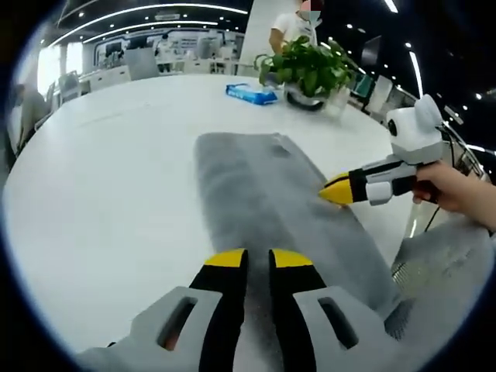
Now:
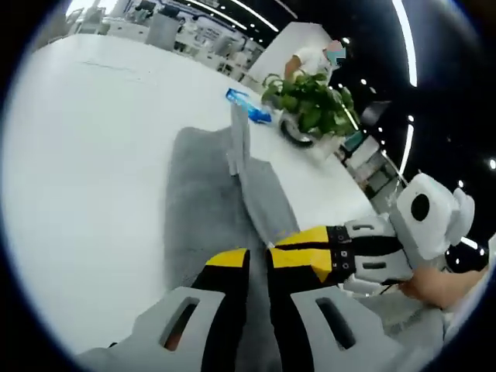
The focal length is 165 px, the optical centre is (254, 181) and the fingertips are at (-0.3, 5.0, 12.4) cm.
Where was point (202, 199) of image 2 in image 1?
[233, 185]
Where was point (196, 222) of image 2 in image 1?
[231, 205]
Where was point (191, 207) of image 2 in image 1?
[224, 195]
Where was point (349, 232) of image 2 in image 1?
[363, 169]
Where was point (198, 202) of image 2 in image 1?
[230, 189]
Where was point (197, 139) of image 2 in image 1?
[214, 140]
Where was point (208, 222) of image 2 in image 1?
[243, 204]
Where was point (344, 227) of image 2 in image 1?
[361, 168]
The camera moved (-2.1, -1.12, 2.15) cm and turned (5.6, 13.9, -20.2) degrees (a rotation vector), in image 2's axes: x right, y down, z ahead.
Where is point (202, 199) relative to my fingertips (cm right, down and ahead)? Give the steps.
In image 1: (233, 185)
Lens distortion: too large to triangulate
Depth ≈ 15.4 cm
Right of the camera ≈ -5.1 cm
Down from the camera ≈ 1.8 cm
Offset = (right, down, depth) - fingertips = (-5.1, 1.8, 15.4) - (-0.3, 5.0, 12.4) = (-4.8, -3.2, 3.0) cm
Between the fingers? no
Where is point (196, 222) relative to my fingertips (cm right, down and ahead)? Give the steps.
In image 1: (231, 205)
Lens distortion: too large to triangulate
Depth ≈ 13.7 cm
Right of the camera ≈ -5.2 cm
Down from the camera ≈ 3.7 cm
Offset = (right, down, depth) - fingertips = (-5.2, 3.7, 13.7) - (-0.3, 5.0, 12.4) = (-4.9, -1.3, 1.3) cm
Between the fingers? maybe
